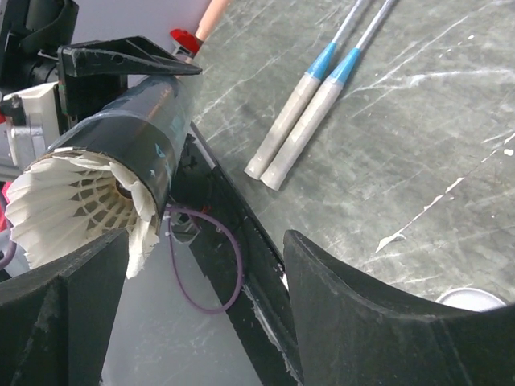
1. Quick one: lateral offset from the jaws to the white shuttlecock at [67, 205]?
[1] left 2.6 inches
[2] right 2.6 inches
[1]
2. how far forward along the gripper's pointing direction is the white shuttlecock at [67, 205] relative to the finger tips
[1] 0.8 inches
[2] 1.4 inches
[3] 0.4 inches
[1]
